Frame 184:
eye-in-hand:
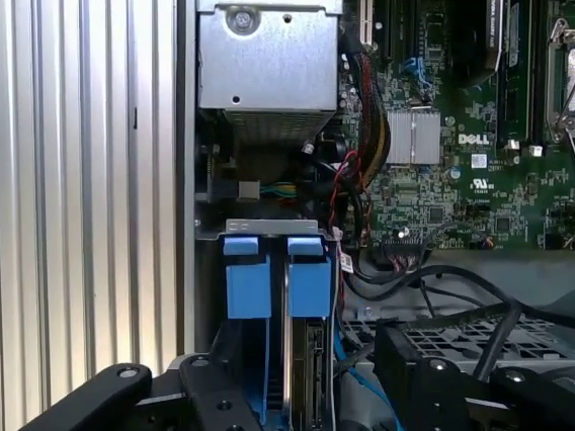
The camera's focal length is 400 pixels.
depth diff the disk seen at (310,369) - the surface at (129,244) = -0.144 metres
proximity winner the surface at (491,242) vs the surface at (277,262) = the surface at (277,262)
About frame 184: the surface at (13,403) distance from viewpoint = 0.338 metres
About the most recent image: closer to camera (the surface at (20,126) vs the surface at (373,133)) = the surface at (373,133)
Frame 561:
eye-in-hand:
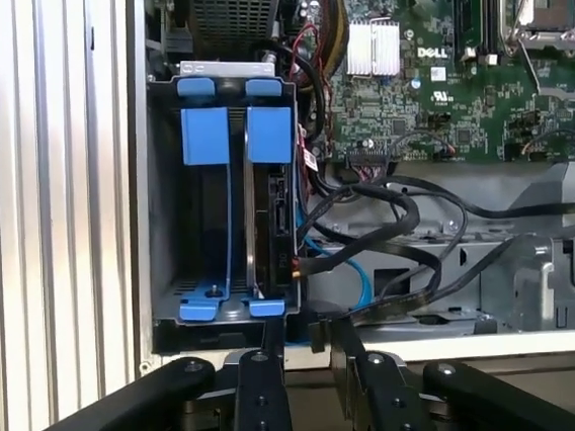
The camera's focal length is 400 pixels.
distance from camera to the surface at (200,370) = 0.106 metres
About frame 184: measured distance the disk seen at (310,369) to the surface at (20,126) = 0.310 metres
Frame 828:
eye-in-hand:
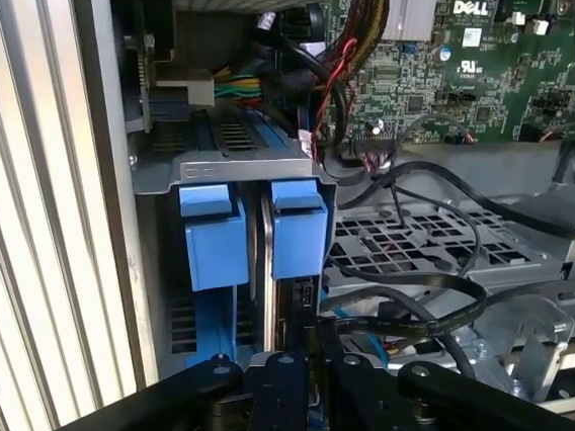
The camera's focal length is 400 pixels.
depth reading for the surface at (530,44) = 0.288 metres
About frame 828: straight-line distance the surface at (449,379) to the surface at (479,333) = 0.197 metres
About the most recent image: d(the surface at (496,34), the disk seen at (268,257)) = 0.244 metres
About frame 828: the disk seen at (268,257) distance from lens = 0.151 metres
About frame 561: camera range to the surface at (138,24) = 0.168 metres
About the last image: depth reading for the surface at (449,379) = 0.095 metres
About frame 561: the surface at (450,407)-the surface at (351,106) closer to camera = the surface at (450,407)
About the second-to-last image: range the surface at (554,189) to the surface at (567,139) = 0.116 metres
